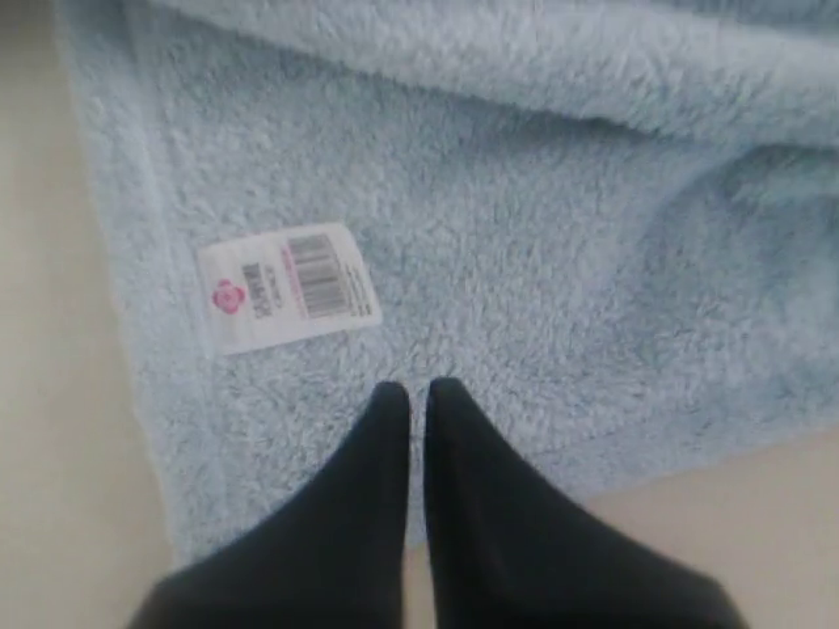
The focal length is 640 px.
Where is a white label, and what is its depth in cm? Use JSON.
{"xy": [289, 285], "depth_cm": 18.0}
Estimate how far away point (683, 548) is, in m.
0.187
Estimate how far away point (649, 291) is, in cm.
18.7
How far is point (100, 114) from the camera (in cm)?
18.1
